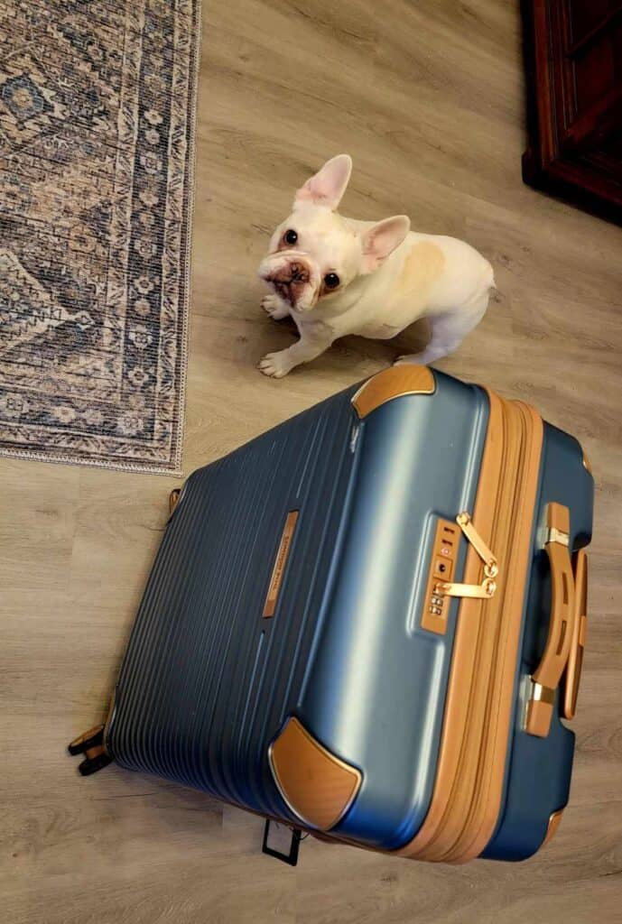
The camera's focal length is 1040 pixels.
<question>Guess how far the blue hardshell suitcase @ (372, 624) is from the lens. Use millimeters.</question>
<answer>936 mm</answer>
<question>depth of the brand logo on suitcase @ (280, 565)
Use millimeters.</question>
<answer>1051 mm</answer>
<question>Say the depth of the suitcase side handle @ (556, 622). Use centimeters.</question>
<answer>98.2 cm</answer>
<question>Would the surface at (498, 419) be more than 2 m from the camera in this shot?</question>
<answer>no</answer>
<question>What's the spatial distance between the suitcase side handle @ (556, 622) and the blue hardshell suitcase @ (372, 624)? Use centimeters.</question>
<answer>18.2 cm</answer>
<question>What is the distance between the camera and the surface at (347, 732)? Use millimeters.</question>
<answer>907 mm</answer>
